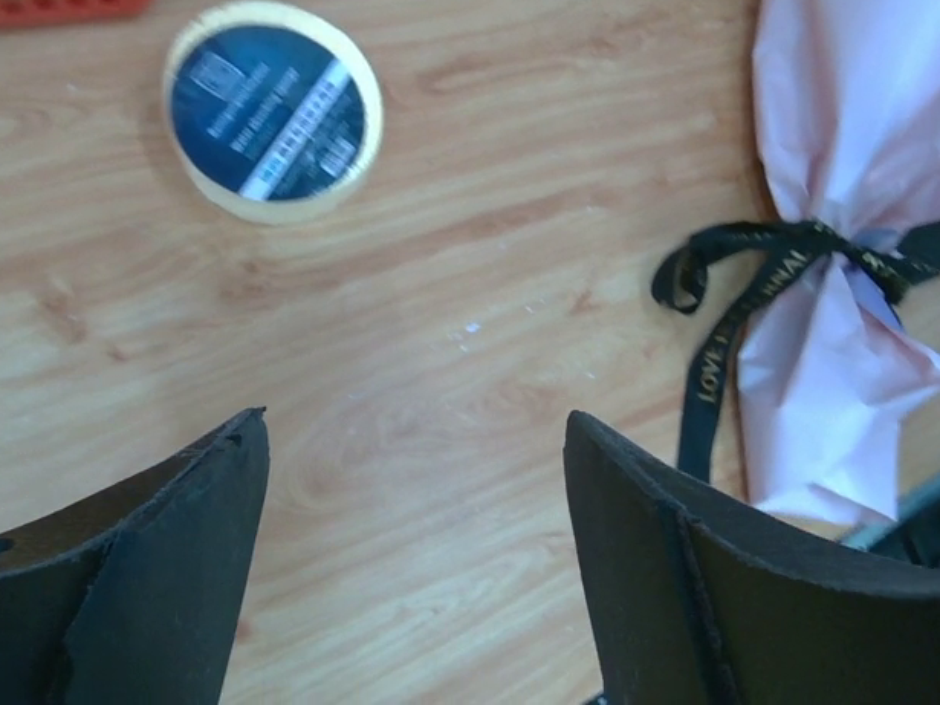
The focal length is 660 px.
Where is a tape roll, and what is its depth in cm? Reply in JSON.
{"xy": [275, 112], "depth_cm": 32.0}
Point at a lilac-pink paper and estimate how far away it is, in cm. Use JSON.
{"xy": [905, 58], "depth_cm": 39.9}
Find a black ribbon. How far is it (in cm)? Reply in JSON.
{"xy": [792, 245], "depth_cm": 40.3}
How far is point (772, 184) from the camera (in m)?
0.436
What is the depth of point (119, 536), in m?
0.078
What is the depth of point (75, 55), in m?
0.334
